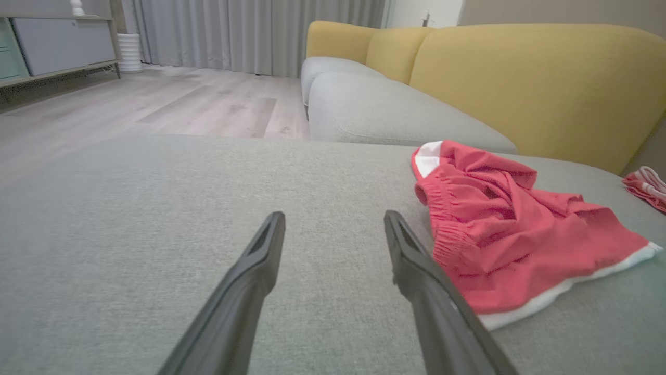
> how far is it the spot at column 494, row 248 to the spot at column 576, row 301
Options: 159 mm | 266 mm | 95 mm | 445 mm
95 mm
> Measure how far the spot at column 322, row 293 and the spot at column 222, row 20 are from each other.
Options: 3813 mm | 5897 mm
3813 mm
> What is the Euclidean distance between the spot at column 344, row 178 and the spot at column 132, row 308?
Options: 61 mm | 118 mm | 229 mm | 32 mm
229 mm
